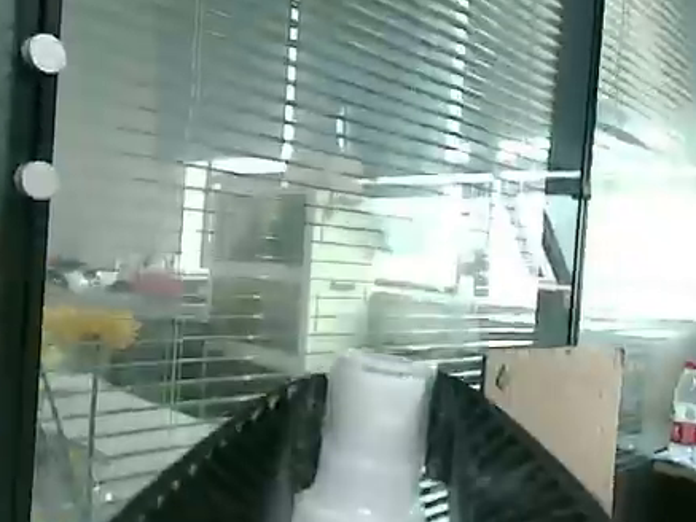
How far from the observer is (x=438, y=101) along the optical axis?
895 mm

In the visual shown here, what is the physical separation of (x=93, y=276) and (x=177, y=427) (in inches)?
6.53

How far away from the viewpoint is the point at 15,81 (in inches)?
23.30

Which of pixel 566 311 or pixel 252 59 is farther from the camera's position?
pixel 566 311

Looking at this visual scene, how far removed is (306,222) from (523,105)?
0.41m

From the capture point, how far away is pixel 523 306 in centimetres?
103.6

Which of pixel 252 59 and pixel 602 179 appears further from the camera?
pixel 602 179

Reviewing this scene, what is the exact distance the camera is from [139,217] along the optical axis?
2.158ft

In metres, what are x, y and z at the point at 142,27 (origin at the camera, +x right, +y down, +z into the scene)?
(-0.178, -0.203, 0.649)

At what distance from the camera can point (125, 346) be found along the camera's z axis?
0.66 metres

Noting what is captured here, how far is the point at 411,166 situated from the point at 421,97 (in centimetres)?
8.5

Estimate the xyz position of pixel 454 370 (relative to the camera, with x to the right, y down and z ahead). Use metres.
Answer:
(0.142, 0.146, 0.945)

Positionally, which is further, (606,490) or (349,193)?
(606,490)

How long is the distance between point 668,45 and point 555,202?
47.0cm

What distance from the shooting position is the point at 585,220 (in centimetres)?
113.2

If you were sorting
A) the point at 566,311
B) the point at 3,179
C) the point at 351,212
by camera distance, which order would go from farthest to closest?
the point at 566,311 > the point at 351,212 > the point at 3,179

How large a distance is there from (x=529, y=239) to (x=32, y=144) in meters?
0.68

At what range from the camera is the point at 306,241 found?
0.78 metres

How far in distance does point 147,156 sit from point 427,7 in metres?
0.41

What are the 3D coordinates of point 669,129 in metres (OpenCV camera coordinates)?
(0.605, -0.248, 1.320)

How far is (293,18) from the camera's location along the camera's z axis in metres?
0.75

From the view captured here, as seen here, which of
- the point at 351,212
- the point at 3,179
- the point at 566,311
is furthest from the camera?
the point at 566,311

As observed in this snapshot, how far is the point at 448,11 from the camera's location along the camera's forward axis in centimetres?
89.5
